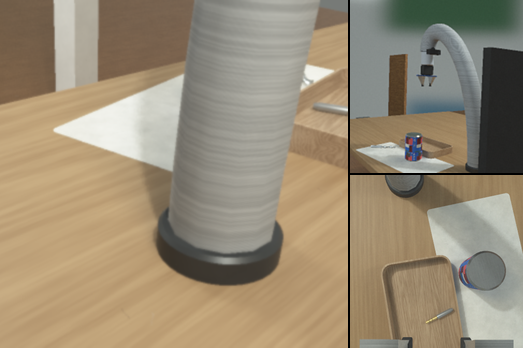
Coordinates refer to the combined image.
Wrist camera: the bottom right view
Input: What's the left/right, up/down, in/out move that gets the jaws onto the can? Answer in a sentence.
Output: Move 8.5 cm right, 5.9 cm up and 20.8 cm forward.
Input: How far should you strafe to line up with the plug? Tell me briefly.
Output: Probably 1.0 cm right.
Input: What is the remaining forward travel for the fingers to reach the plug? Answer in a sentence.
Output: I'd say 29.9 cm.
